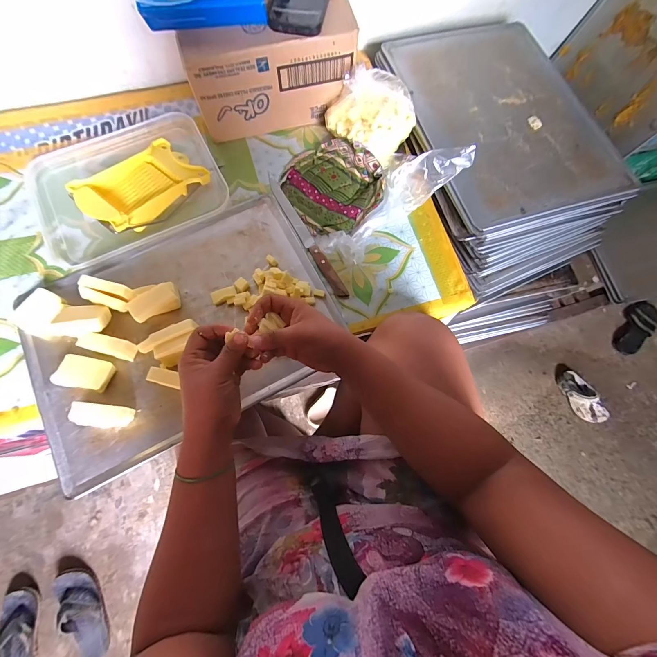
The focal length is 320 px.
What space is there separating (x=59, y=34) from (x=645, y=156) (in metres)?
1.402

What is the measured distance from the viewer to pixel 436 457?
1.151 feet

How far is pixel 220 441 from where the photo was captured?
349 mm

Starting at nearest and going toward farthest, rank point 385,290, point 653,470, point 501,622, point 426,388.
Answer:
point 501,622
point 426,388
point 385,290
point 653,470

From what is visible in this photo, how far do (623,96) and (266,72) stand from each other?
0.867 m

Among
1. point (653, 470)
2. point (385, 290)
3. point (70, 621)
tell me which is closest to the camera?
point (385, 290)

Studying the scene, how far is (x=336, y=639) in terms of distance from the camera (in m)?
0.228

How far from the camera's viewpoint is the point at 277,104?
0.573 meters

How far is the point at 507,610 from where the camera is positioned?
228 millimetres

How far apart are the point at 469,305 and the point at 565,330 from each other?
3.567ft

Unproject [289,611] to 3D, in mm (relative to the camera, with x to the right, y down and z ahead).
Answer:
(-32, 229, 259)

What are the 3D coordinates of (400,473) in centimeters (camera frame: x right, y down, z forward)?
(9.3, 18.8, 41.6)

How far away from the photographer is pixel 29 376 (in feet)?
1.576

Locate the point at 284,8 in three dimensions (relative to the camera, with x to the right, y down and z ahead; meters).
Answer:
(-0.067, -0.487, 0.487)

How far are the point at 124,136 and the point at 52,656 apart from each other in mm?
1579

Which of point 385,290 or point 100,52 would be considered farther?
point 100,52

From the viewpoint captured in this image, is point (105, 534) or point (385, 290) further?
point (105, 534)

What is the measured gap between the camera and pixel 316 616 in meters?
0.246

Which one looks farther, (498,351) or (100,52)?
(498,351)

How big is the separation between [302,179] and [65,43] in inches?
19.94

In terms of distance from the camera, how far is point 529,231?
1.909 ft

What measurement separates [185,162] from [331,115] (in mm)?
276

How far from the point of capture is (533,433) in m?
1.213
